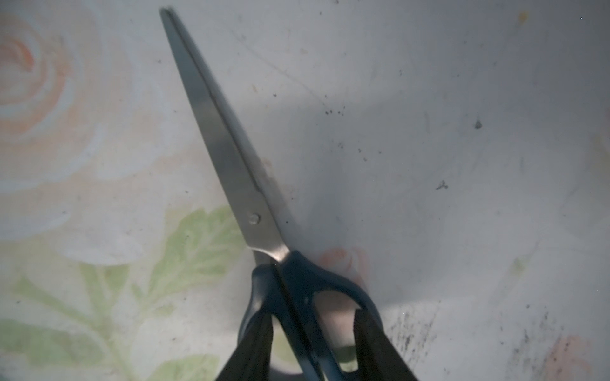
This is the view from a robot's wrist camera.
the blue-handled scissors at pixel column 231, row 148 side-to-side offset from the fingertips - left: 34 millimeters
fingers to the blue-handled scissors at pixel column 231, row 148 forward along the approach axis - 28 millimeters
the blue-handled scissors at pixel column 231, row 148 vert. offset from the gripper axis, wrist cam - up: 65 millimeters
